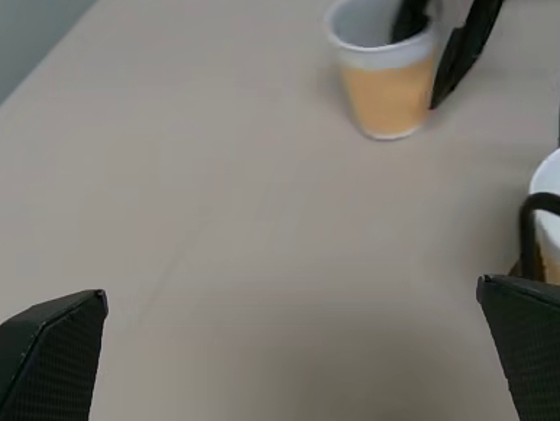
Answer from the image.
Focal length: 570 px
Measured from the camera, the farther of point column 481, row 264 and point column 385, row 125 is point column 385, row 125.
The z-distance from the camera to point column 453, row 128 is 400 mm.
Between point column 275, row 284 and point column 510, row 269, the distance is 136 mm.
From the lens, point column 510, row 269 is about 322 mm away.
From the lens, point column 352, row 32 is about 397 mm away.
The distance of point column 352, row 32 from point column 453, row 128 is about 94 mm.
